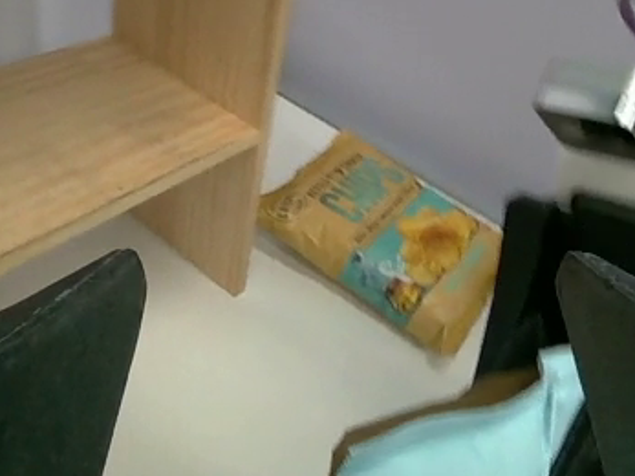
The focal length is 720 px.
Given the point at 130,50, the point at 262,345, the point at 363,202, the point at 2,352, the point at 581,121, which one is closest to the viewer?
the point at 2,352

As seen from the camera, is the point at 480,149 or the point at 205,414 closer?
the point at 205,414

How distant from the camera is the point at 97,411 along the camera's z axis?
129mm

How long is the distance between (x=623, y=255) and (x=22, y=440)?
9.42 inches

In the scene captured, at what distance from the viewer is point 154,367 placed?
683mm

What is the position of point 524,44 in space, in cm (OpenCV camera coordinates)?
(25.7, -24.0, 85.6)

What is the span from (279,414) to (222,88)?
0.297m

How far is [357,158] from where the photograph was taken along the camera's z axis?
0.847 m

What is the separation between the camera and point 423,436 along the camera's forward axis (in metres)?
0.206

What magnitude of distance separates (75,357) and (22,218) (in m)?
0.409

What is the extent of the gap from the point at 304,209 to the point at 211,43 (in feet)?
0.764

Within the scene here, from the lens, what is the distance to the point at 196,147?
0.582 meters

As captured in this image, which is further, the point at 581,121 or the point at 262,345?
the point at 262,345

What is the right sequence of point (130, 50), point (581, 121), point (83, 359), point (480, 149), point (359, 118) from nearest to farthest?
point (83, 359)
point (581, 121)
point (130, 50)
point (480, 149)
point (359, 118)

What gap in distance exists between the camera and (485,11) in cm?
86.6

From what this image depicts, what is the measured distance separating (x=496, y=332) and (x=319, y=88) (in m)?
0.844

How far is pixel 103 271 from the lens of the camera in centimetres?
13.4

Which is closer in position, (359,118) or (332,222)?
(332,222)

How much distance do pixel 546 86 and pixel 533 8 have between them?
2.023ft

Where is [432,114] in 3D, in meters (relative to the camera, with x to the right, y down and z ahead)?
(0.163, -0.175, 0.990)

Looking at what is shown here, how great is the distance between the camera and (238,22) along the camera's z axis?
22.49 inches

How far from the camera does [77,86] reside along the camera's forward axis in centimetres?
61.5

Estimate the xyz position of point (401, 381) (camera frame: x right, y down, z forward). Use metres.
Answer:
(0.084, 0.141, 0.716)
